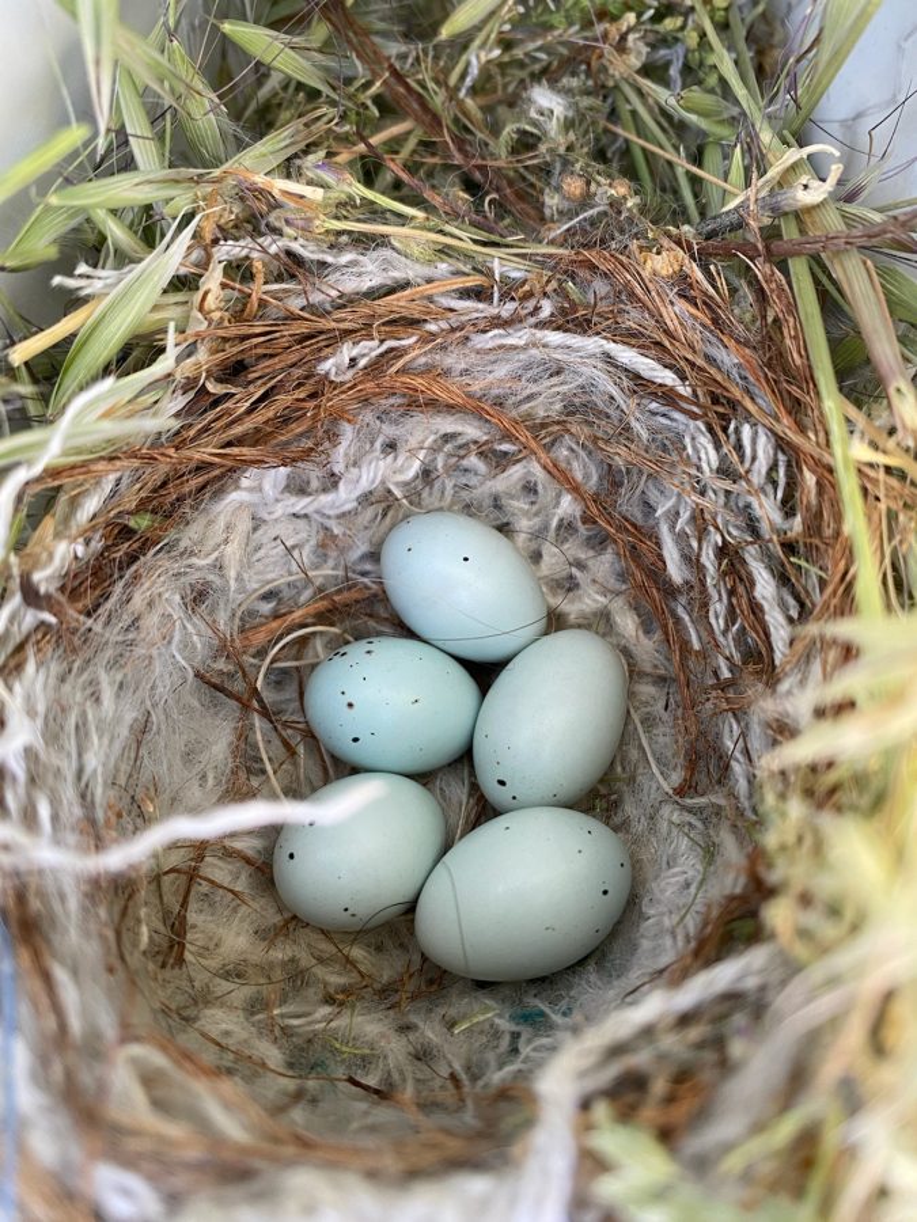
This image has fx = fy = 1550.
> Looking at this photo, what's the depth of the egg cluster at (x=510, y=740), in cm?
13.2 centimetres.
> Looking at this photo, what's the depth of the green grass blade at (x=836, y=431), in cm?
11.8 centimetres.
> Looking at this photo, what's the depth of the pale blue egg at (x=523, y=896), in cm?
12.5 centimetres.
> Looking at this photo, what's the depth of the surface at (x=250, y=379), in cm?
13.3 centimetres.
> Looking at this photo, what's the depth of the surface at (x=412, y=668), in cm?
13.6 centimetres.
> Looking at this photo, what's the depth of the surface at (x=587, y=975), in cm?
13.1 centimetres.
